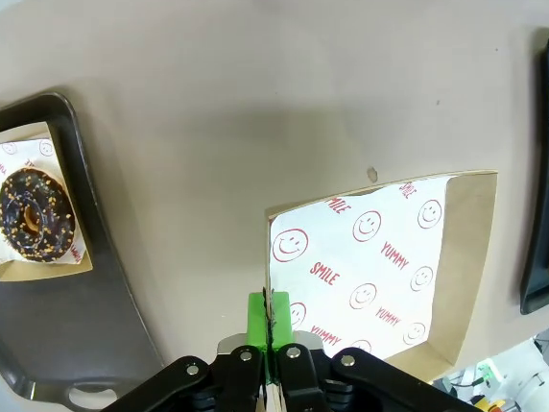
Operator: The point at (478, 22) closer than 120 millimeters to the lens? Return a boolean.
Robot: false
Operator: What depth would a depth sensor at the camera report for the point at (59, 353)?
Robot: In camera coordinates, the point at (59, 353) has a depth of 367 millimeters.
Operator: Camera-to-point at (537, 104) range?
Robot: Judging by eye, the point at (537, 104) is 313 millimeters from the camera.
Operator: Would the point at (456, 314) be more than 400 millimeters from the camera in this shot? Return a boolean.
Robot: false
Operator: The point at (232, 277) is how far from the camera?
Robot: Looking through the camera, the point at (232, 277) is about 349 millimeters away.
Operator: Less than 240 millimeters between the lens and the point at (361, 323)? Return a boolean.
Robot: true
Operator: the point at (535, 8) further than 530 millimeters from cam
Return a boolean.
Robot: false
